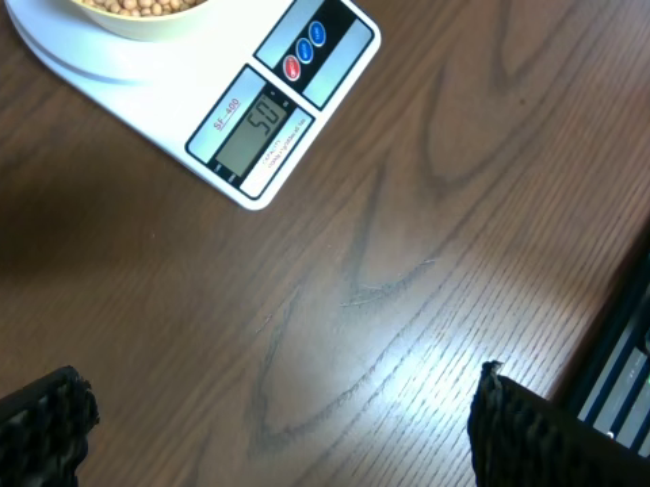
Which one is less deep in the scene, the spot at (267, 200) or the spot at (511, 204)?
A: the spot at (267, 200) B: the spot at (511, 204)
A: the spot at (267, 200)
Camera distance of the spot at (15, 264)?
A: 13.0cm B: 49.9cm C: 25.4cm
C: 25.4cm
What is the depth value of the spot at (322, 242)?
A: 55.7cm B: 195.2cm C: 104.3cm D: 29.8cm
D: 29.8cm
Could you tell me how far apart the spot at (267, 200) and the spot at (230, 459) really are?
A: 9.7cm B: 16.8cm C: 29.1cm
B: 16.8cm
